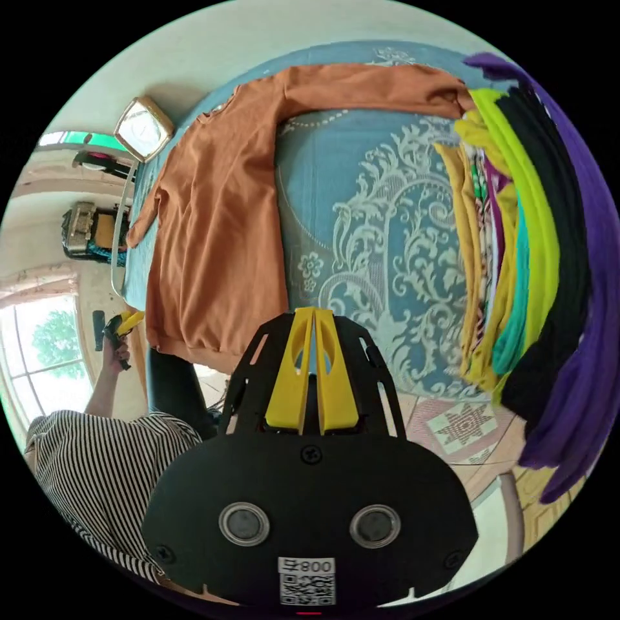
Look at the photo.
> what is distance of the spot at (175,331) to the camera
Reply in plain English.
I'd say 0.507 m.
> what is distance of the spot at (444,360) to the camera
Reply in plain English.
I'd say 0.232 m.
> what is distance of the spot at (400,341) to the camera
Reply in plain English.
I'd say 0.258 m.
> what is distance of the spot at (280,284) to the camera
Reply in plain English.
I'd say 0.314 m.
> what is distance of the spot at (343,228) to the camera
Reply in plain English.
I'd say 0.279 m.
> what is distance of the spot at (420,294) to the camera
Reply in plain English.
I'd say 0.242 m.
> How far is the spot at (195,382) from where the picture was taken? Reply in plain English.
Its depth is about 0.558 m.
